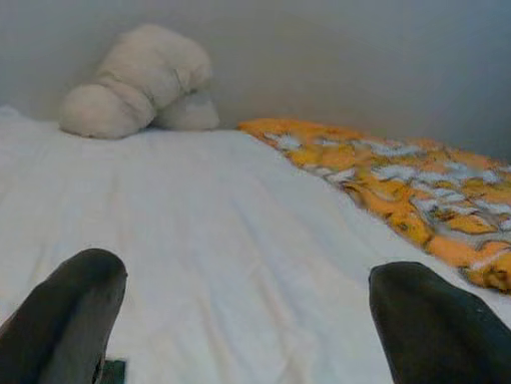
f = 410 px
Query: I need the length of the soft white plush toy at (153, 77). (in centimeters) Format: JSON
Result: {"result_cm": 35.5}
Query: In the real world, how wide is the soft white plush toy at (153, 77)? (in centimeters) Format: JSON
Result: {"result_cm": 25.0}
Query: What is the distance between the camera and the soft white plush toy at (153, 77)? (in centimeters) Format: JSON
Result: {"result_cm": 102.8}
